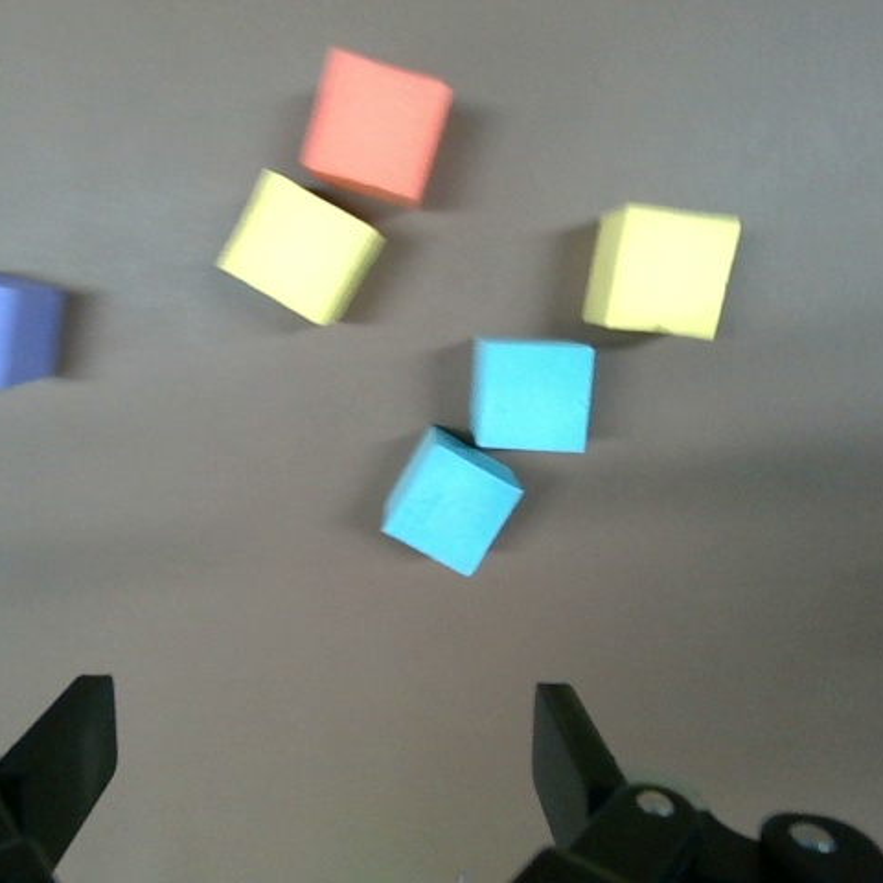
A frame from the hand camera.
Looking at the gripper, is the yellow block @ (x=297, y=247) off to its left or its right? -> Left.
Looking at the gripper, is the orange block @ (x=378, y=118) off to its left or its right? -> Right.
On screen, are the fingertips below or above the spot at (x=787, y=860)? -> Above.
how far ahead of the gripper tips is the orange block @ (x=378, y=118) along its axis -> 8.7 inches.
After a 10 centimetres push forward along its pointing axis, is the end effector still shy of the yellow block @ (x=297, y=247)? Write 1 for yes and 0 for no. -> 1
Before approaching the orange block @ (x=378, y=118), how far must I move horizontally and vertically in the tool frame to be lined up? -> Right 0.6 inches and up 8.4 inches.
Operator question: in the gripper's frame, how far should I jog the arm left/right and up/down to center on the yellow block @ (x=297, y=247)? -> Left 1.2 inches and up 6.0 inches.
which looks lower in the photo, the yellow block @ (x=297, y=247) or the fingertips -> The fingertips.
